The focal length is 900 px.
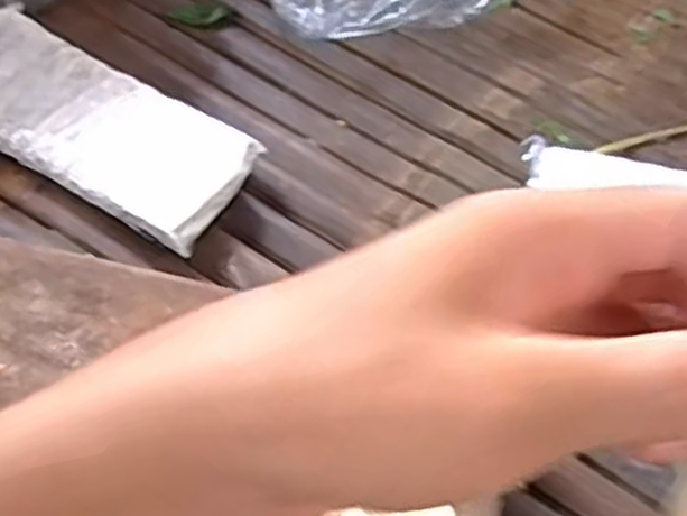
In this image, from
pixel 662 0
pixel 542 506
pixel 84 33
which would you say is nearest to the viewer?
pixel 542 506

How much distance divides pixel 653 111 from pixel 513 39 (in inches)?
4.16

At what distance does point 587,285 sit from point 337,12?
43.6 centimetres

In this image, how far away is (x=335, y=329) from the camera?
6.81 inches

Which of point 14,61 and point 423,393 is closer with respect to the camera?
point 423,393

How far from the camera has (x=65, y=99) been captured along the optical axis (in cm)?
52.3

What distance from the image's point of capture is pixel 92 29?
596mm

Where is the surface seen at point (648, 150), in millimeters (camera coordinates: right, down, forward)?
(193, -68, 576)

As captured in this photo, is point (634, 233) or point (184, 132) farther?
point (184, 132)

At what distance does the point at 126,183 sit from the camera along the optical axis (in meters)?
0.497

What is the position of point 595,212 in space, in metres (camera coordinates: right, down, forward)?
(0.053, -0.010, 0.190)

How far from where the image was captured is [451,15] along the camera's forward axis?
2.035 ft

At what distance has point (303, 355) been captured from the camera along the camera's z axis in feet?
0.559

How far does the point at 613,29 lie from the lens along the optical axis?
63.7 centimetres

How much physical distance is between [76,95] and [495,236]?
0.400m

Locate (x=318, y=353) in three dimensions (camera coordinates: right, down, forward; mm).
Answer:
(-5, 18, 171)

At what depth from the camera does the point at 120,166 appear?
1.641 feet

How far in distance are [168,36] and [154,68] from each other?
29 mm

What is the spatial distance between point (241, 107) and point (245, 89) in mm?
15

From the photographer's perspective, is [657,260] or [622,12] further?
[622,12]

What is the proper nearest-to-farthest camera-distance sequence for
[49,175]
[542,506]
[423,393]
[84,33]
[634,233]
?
1. [423,393]
2. [634,233]
3. [542,506]
4. [49,175]
5. [84,33]

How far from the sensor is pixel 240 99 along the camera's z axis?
23.18 inches

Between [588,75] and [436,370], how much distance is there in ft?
1.596
